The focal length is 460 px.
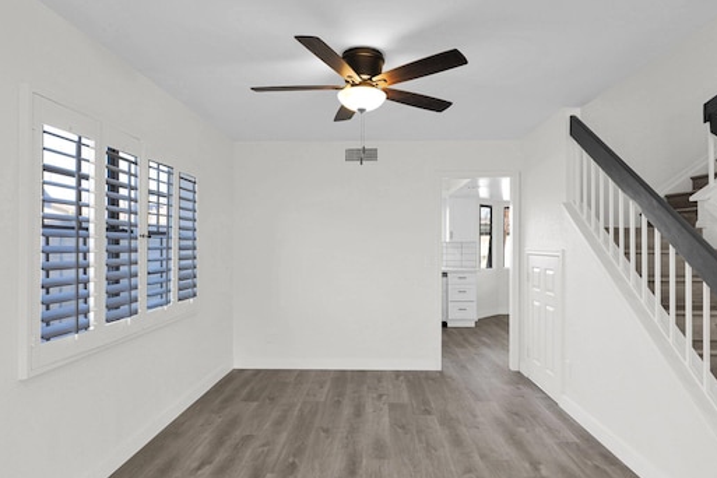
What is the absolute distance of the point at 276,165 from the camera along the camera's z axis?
5.01 meters

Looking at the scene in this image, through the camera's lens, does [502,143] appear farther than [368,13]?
Yes

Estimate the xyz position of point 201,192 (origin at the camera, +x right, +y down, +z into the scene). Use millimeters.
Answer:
(-1428, -426, 4179)

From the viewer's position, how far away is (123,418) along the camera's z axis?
2863mm

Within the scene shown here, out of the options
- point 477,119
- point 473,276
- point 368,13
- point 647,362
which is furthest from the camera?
point 473,276

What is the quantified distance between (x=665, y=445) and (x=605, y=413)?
65 centimetres

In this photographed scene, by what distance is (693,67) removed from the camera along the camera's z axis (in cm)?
421

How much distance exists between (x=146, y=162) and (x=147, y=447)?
1.91m

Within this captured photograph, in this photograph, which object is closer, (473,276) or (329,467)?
(329,467)

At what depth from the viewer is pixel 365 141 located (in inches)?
194

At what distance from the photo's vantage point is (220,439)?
3165mm

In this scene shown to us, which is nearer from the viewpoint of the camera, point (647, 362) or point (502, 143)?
point (647, 362)

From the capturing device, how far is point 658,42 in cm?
254

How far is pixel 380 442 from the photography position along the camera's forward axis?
3.13m

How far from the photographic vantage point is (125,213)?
281cm

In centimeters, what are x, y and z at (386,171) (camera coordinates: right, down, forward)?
(30, -73, 498)

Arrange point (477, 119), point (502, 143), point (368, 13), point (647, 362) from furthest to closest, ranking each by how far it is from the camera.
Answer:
point (502, 143) > point (477, 119) > point (647, 362) > point (368, 13)

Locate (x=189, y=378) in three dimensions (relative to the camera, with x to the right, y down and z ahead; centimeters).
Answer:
(-143, 117, 386)

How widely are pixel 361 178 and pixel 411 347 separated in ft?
6.26

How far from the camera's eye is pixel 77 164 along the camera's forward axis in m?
2.33

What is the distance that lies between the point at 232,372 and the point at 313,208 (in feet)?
6.36

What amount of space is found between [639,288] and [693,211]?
1.17m

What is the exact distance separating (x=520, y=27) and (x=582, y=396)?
265 cm
